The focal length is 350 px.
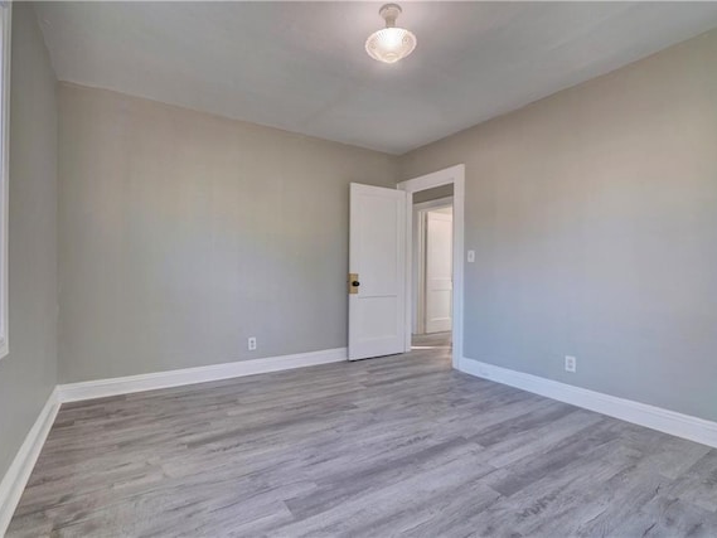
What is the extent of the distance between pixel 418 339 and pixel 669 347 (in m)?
3.47

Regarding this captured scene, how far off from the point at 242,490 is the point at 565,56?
11.2 feet

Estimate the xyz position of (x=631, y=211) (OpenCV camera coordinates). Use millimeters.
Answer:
(2011, -427, 2676)

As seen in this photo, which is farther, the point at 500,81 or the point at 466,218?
the point at 466,218

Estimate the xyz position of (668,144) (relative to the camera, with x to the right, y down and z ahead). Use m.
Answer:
(2.13, -0.86, 2.50)

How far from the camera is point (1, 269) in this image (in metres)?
1.50

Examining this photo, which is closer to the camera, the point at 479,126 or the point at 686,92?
the point at 686,92

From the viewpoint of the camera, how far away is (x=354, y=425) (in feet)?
8.15

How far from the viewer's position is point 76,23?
2140 millimetres

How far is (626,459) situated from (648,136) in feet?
7.13

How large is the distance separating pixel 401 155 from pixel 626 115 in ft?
8.46

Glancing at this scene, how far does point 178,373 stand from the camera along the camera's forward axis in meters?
3.24

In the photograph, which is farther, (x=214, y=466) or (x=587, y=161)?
(x=587, y=161)

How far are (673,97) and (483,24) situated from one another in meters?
1.45

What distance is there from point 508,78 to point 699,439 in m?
2.83

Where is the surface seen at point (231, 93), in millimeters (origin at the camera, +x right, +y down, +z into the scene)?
(-1115, -1526, 3037)

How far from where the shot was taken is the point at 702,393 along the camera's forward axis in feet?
7.72

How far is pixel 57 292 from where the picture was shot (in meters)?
2.73

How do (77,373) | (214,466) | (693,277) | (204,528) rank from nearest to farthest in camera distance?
(204,528), (214,466), (693,277), (77,373)

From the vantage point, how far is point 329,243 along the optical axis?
423 cm

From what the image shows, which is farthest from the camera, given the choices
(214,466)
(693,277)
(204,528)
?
(693,277)

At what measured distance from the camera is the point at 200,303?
3369 millimetres

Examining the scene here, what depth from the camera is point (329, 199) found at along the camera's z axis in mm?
4236
